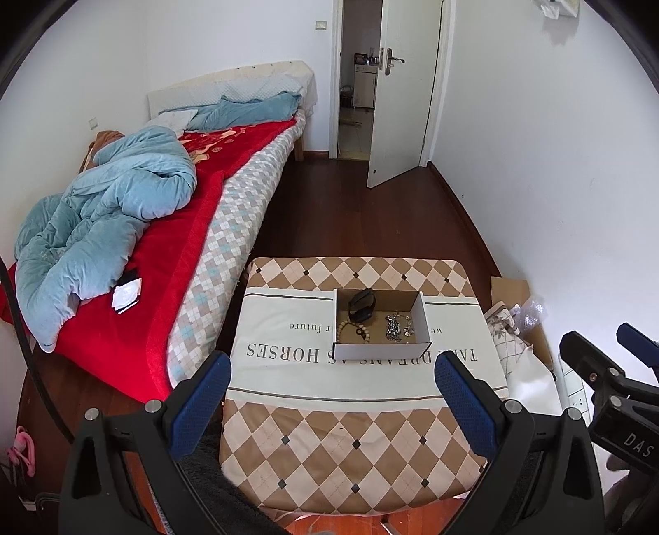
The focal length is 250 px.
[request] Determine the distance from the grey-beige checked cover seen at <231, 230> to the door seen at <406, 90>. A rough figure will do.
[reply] 1610 mm.
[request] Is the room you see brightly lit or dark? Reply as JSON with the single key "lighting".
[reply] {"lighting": "bright"}
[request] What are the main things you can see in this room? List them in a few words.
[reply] Bed, bedding, covered table, small box of jewellery, door, gripper arms
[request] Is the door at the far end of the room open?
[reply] Yes, the door is standing open.
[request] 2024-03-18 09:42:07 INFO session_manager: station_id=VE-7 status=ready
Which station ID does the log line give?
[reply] The log line gives the station ID as VE-7.
